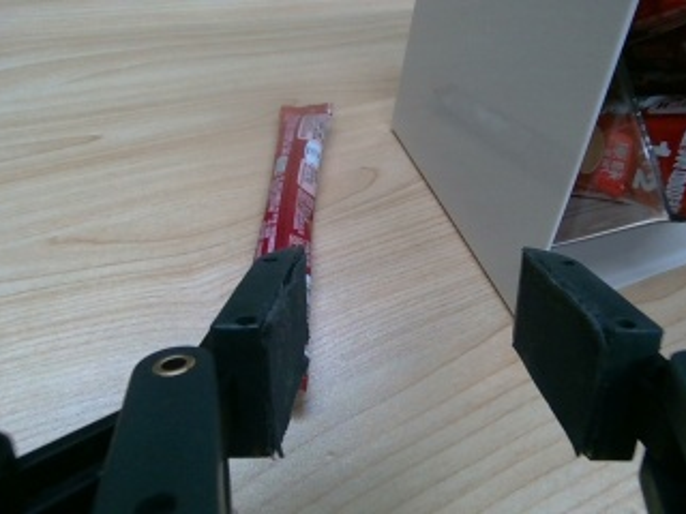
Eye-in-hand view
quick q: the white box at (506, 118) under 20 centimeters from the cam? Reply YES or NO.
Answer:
YES.
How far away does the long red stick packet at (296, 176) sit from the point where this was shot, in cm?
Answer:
About 20.9 centimeters.
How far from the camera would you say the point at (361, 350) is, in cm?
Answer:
About 16.9 centimeters.
